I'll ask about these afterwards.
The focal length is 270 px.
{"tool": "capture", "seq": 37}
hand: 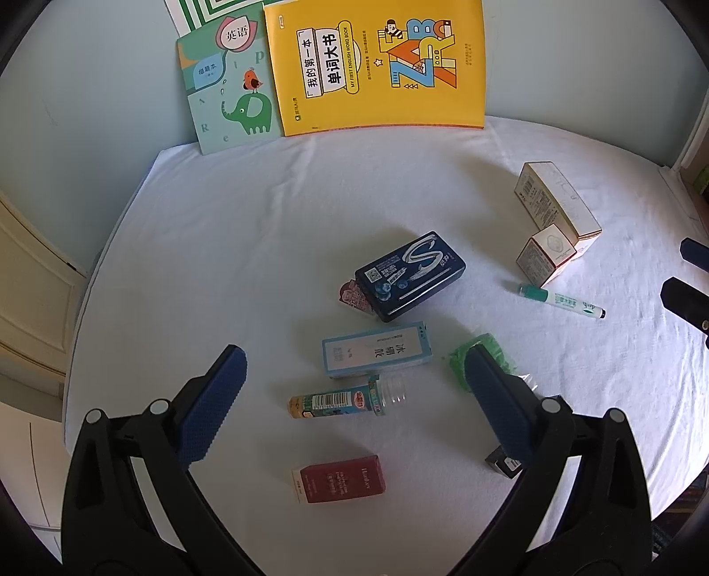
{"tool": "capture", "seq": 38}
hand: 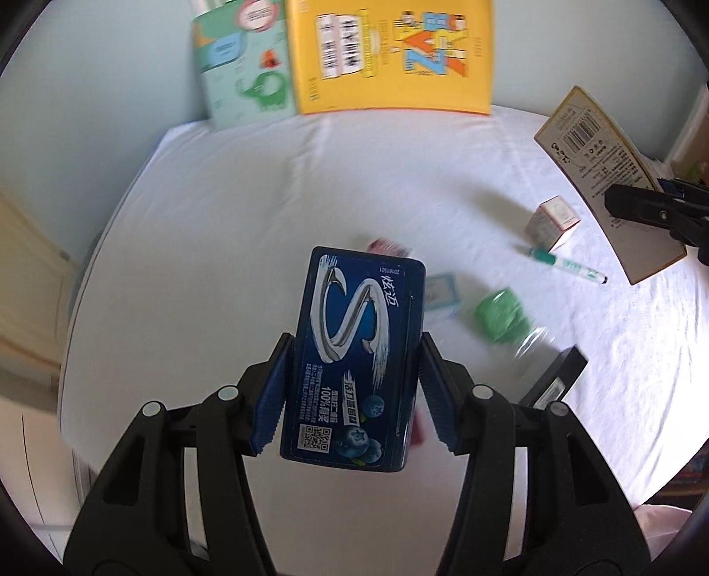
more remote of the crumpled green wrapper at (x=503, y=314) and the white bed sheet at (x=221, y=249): The white bed sheet.
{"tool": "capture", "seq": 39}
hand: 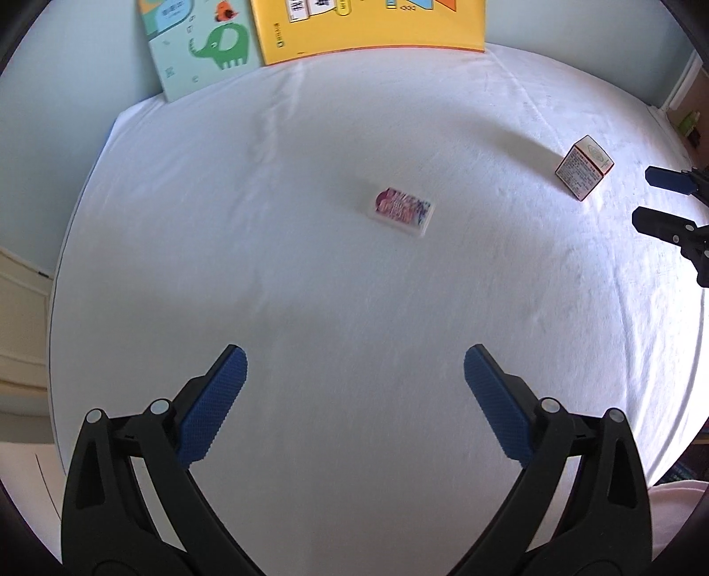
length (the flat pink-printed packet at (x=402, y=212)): 4.3 centimetres.
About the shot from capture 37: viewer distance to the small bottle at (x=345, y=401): 19.1 centimetres.
